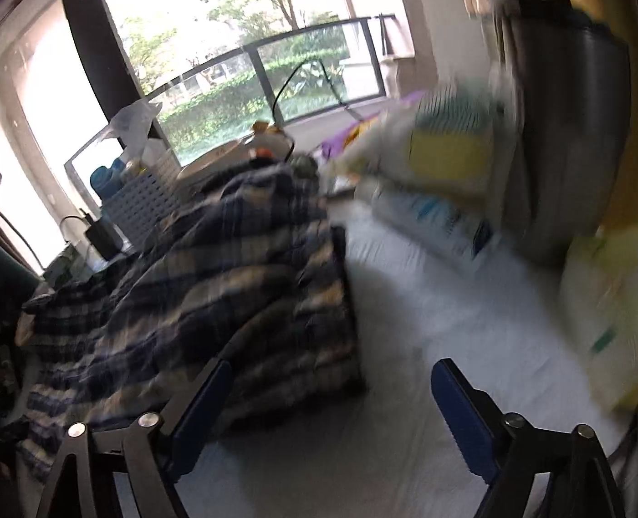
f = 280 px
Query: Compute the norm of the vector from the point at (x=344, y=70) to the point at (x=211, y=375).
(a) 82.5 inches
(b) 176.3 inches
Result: (a)
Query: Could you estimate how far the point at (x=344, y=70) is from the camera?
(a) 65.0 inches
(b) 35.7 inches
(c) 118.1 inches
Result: (a)
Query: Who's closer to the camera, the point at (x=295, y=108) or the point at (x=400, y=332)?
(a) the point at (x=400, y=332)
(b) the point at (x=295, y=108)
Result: (a)
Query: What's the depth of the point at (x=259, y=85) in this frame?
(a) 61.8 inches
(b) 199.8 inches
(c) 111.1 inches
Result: (a)
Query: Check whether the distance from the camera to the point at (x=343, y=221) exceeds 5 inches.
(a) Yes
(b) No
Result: (a)
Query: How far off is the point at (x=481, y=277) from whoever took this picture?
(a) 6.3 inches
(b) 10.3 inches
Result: (a)
